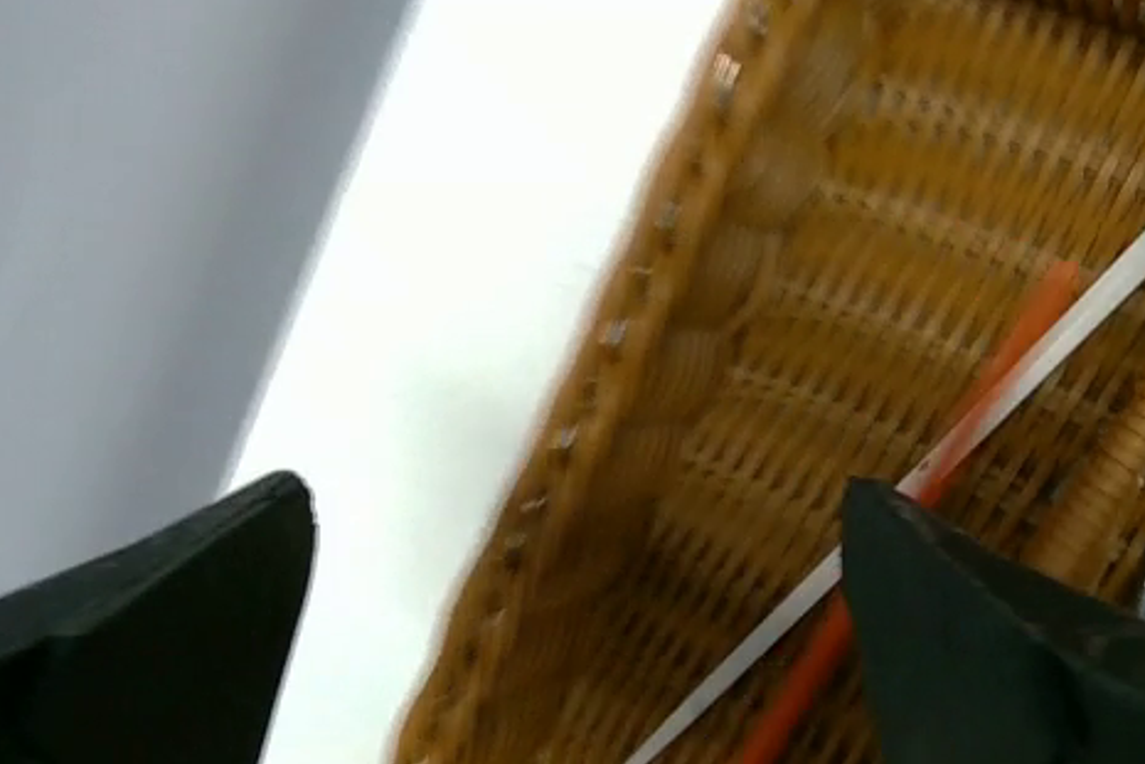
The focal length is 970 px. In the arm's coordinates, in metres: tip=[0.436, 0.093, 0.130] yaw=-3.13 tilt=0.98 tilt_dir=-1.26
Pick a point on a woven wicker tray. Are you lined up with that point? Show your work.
Woven wicker tray: pixel (1015, 3)
Going straight down, the gripper lands at: (760, 467)
Offset right in the picture ≈ 0.062 m
Offset up in the picture ≈ 0.106 m
Picture right, in the arm's axes = (cos(yaw), sin(yaw)) = (cos(-3.13), sin(-3.13)) = (-1.000, -0.012)
Picture up, in the arm's axes = (-sin(yaw), cos(yaw)) = (0.012, -1.000)
Move = offset right * picture right + offset up * picture up = 0.062 * (-1.000, -0.012) + 0.106 * (0.012, -1.000) = (-0.061, -0.107) m
New position = tip + move = (0.436, 0.093) + (-0.061, -0.107) = (0.375, -0.014) m
Length of the move = sqrt((-0.061)^2 + (-0.107)^2) = 0.123 m
Lined up (within 0.02 m)? 0.123 >= 0.02, so no
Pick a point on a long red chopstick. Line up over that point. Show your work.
Long red chopstick: pixel (831, 639)
Going straight down, the gripper lands at: (760, 467)
Offset right in the picture ≈ 0.018 m
Offset up in the picture ≈ -0.042 m
Picture right, in the arm's axes = (cos(yaw), sin(yaw)) = (cos(-3.13), sin(-3.13)) = (-1.000, -0.012)
Picture up, in the arm's axes = (-sin(yaw), cos(yaw)) = (0.012, -1.000)
Move = offset right * picture right + offset up * picture up = 0.018 * (-1.000, -0.012) + (-0.042) * (0.012, -1.000) = (-0.019, 0.042) m
New position = tip + move = (0.436, 0.093) + (-0.019, 0.042) = (0.417, 0.135) m
Length of the move = sqrt((-0.019)^2 + 0.042^2) = 0.046 m
Already lined up (within 0.02 m)? 0.046 >= 0.02, so no
